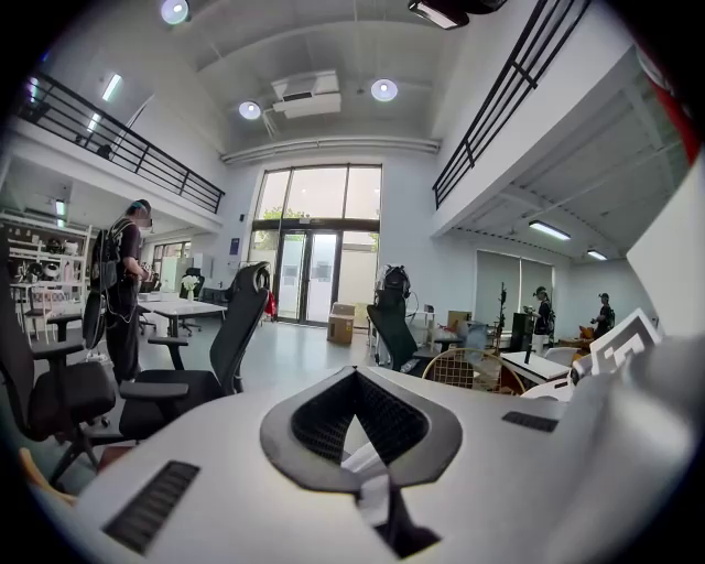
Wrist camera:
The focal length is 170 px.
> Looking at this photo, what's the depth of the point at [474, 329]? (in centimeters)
Roughly 291.2 centimeters from the viewpoint.
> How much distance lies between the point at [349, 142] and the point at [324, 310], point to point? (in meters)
Roughly 4.268 meters.
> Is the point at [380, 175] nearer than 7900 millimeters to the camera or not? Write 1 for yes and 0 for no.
1
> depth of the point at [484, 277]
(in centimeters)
Looks like 346.1 centimeters.
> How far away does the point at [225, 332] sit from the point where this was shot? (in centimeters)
Around 75.8 centimeters.
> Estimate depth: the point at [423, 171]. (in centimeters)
Close to 363.4 centimeters.
